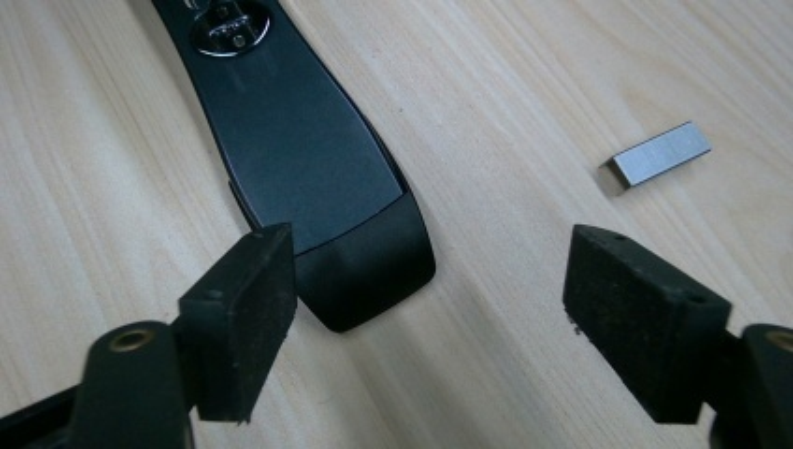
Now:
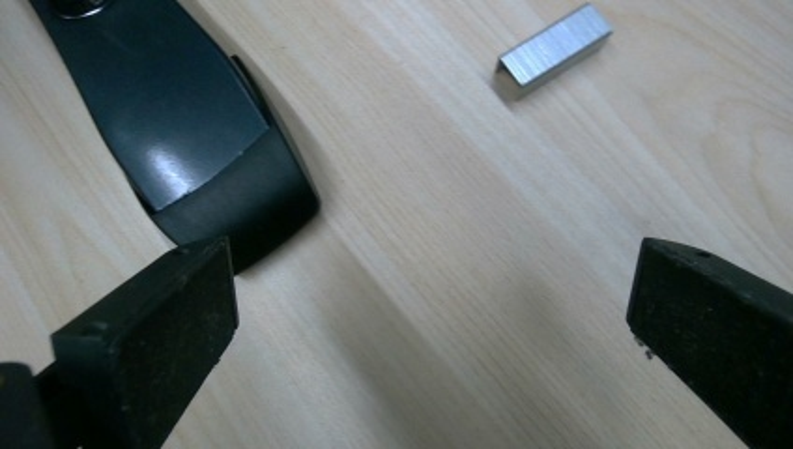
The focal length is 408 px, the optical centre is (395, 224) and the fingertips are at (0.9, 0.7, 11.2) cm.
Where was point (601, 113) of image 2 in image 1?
[691, 219]
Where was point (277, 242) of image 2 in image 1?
[391, 302]
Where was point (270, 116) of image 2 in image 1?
[404, 181]
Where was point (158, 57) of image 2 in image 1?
[296, 105]
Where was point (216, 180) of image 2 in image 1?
[347, 235]
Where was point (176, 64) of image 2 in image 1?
[314, 116]
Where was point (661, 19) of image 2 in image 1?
[742, 143]
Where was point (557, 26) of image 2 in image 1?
[661, 136]
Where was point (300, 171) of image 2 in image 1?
[426, 235]
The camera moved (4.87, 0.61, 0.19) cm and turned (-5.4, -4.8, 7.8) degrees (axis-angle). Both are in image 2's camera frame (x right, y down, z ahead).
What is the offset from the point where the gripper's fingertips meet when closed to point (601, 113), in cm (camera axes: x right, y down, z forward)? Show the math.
Same point in image 1: (691, 219)
Lens distortion: small
Corrected for the turn = (691, 219) rotated by (5.4, 4.8, -7.8) degrees = (744, 133)
Disparity in x = 744 - 601 = 143 px
Pixels from centre = 744 - 395 = 349 px
Depth = (focal length × move right - pixels from centre × move ahead) / disparity = (408 × 4.87 - 349 × 0.19) / 143 = (1986.96 - 66.31) / 143 = 1920.65 / 143 = 13.4 cm
Right of the camera = (x - centre x) × depth / focal length = (601 - 395) × 13.4 / 408 = 6.8 cm
Down from the camera = (y - centre y) × depth / focal length = (113 - 224) × 13.4 / 408 = -3.6 cm
Offset = (right, down, depth) - fingertips = (6.8, -3.6, 13.4) - (0.9, 0.7, 11.2) = (5.9, -4.3, 2.2) cm
If I closed now, would that point be between the fingertips? no
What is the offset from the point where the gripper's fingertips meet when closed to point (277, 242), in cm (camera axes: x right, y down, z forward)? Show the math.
Same point in image 1: (391, 302)
Lens distortion: small
Corrected for the turn = (391, 302) rotated by (5.4, 4.8, -7.8) degrees = (433, 261)
Disparity in x = 433 - 277 = 156 px
Pixels from centre = 433 - 395 = 38 px
Depth = (focal length × move right - pixels from centre × move ahead) / disparity = (408 × 4.87 - 38 × 0.19) / 156 = (1986.96 - 7.22) / 156 = 1979.74 / 156 = 12.7 cm
Right of the camera = (x - centre x) × depth / focal length = (277 - 395) × 12.7 / 408 = -3.7 cm
Down from the camera = (y - centre y) × depth / focal length = (242 - 224) × 12.7 / 408 = 0.6 cm
Offset = (right, down, depth) - fingertips = (-3.7, 0.6, 12.7) - (0.9, 0.7, 11.2) = (-4.6, -0.1, 1.5) cm
If I closed now, would that point be between the fingertips? maybe
